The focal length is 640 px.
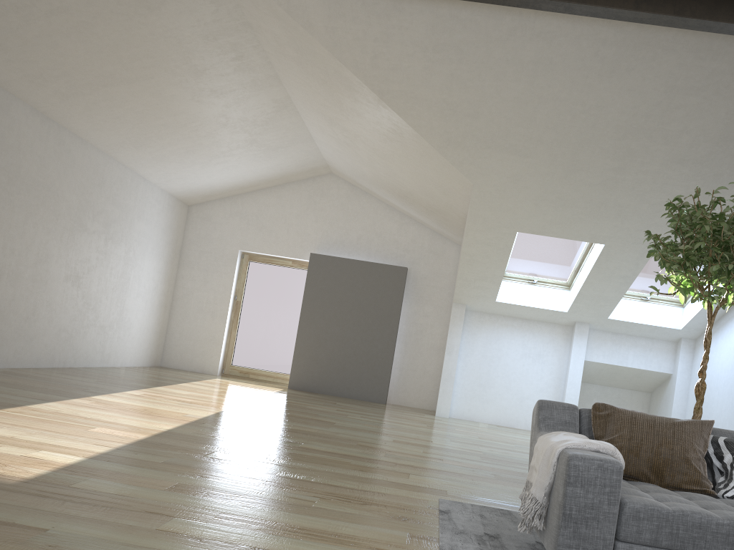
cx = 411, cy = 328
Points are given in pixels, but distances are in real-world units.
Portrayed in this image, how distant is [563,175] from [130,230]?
6082 millimetres

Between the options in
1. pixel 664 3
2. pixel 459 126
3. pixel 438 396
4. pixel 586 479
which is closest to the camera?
pixel 586 479

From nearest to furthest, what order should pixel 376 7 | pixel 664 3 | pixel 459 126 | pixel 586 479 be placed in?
pixel 586 479, pixel 664 3, pixel 376 7, pixel 459 126

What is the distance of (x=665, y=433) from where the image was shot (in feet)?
9.33

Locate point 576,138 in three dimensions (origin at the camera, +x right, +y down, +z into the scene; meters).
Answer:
(1.58, -1.80, 6.06)

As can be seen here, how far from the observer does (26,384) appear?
5.82m

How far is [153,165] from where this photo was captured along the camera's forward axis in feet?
28.9

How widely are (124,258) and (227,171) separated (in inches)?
78.7

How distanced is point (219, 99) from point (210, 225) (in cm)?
376

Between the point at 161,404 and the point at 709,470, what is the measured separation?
4737mm

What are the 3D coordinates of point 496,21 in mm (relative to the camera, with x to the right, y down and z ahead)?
(676, -2431, 5040)

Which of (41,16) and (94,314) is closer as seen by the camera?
(41,16)

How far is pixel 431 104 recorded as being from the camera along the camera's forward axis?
597 cm

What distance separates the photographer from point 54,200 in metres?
7.25

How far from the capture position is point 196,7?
5626 millimetres

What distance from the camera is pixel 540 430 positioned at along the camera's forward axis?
118 inches

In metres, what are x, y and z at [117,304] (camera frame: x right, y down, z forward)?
(-4.15, -0.33, 8.99)

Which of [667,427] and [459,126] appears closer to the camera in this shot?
[667,427]

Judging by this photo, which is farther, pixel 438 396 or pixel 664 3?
pixel 438 396

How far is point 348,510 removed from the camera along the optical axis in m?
3.13

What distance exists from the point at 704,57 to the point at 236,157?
21.0ft

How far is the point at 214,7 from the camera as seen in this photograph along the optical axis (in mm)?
5681

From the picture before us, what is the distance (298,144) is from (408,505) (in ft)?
23.0
